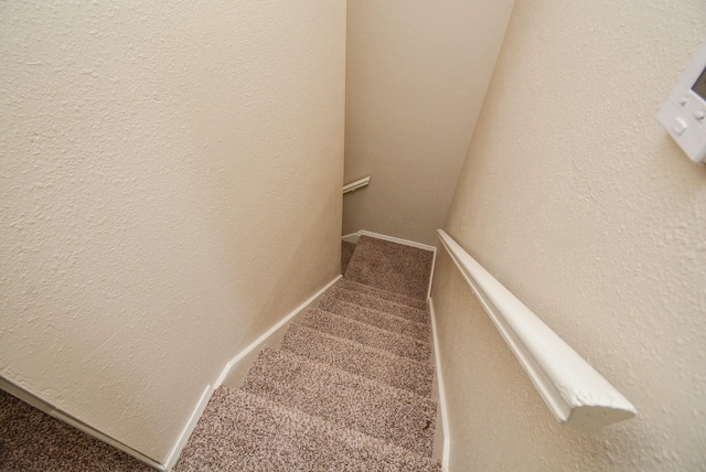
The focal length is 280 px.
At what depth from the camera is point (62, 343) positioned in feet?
1.83

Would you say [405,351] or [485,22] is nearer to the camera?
[405,351]

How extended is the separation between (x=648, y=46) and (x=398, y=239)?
10.2ft

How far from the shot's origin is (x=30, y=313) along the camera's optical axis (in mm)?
496

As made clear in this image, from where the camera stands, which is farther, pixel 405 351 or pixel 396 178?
pixel 396 178

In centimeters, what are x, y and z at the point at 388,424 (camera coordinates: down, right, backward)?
(80, 15, -120)

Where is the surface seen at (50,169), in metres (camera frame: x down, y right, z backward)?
(-0.11, -0.51, -0.48)

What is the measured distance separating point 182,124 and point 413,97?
2.31 metres

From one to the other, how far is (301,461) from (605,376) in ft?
3.12

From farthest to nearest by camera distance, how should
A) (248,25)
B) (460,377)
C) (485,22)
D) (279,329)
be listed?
(485,22), (279,329), (460,377), (248,25)

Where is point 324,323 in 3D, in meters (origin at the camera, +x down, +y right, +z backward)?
(0.60, -0.19, -1.93)

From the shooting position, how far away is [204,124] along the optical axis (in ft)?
2.51

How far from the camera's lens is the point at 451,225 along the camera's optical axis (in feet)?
7.34

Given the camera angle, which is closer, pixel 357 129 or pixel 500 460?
pixel 500 460

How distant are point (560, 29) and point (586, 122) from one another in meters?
0.43

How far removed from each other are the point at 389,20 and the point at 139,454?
2.90 metres

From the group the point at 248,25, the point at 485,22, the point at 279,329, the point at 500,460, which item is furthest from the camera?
the point at 485,22

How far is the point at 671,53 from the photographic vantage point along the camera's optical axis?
0.41 m

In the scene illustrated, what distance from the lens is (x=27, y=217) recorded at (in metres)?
0.46

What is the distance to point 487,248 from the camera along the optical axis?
3.70 feet

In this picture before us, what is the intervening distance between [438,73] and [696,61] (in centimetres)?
237

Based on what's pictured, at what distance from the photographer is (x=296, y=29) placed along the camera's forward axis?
3.54ft

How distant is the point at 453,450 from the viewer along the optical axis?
983 mm
